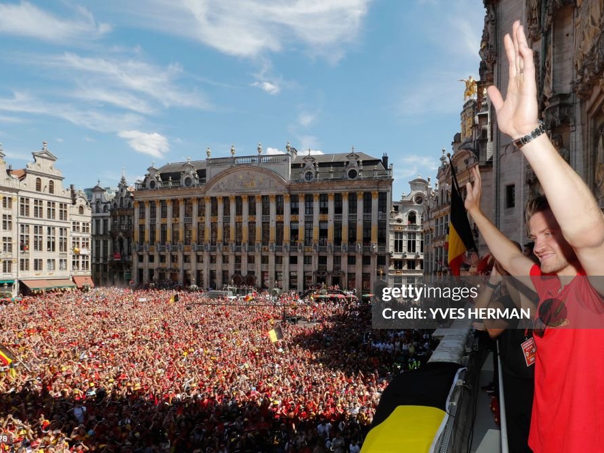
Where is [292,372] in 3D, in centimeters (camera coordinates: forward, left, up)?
(1436, 32, -490)

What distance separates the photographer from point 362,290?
50.3 m

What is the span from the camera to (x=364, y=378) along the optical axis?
46.7 ft

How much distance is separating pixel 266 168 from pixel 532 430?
175 feet

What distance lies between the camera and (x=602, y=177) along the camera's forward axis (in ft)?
30.7

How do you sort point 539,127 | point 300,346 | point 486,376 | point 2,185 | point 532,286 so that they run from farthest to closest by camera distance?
point 2,185 > point 300,346 > point 486,376 > point 532,286 > point 539,127

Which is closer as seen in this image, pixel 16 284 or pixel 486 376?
pixel 486 376

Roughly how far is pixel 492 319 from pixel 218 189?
53693mm

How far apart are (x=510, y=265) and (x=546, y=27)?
13.3 m

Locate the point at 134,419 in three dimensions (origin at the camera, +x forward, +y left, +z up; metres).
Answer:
(10.13, 3.94, -4.56)

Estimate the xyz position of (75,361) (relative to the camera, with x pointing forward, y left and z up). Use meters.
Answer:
(15.28, 8.06, -4.82)

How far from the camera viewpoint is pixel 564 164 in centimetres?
196

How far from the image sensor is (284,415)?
418 inches

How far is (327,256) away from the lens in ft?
170

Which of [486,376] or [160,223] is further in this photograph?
[160,223]

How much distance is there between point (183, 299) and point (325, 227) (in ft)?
69.9

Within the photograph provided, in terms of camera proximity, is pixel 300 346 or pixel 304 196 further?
pixel 304 196

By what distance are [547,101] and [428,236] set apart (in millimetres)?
34874

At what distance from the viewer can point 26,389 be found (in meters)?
12.3

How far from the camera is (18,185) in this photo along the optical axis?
47567 millimetres

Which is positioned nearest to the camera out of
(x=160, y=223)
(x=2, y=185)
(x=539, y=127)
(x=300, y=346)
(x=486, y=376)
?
(x=539, y=127)

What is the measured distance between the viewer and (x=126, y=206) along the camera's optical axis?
66.7 meters

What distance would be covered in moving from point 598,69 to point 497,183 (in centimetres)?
1159
